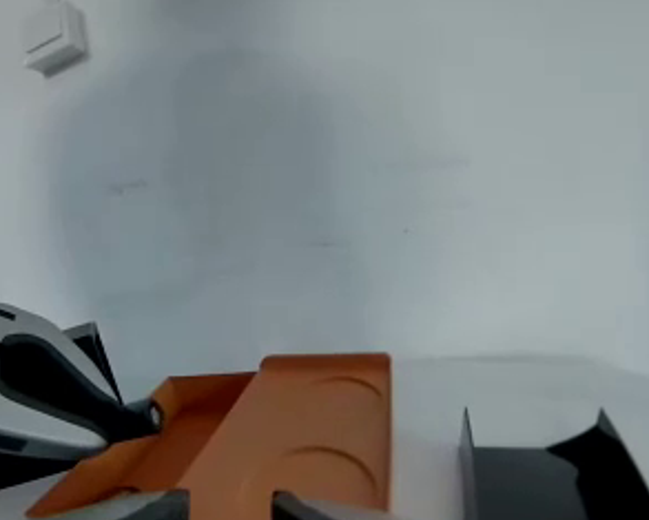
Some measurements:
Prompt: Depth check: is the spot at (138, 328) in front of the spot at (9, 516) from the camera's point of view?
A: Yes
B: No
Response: B

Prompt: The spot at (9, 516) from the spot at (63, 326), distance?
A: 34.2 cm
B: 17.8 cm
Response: A

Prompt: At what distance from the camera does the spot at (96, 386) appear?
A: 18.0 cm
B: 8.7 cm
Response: A

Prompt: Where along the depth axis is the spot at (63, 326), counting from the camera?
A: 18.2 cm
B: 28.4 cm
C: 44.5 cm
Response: C

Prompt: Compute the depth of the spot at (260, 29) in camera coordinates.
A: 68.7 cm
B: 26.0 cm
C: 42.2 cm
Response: C

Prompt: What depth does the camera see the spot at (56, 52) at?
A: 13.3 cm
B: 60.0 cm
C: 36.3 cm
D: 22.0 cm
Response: C

